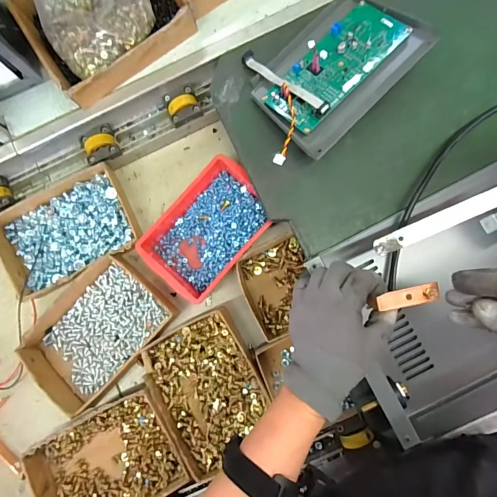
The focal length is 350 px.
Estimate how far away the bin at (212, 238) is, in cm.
55.1
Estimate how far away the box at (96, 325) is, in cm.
55.3
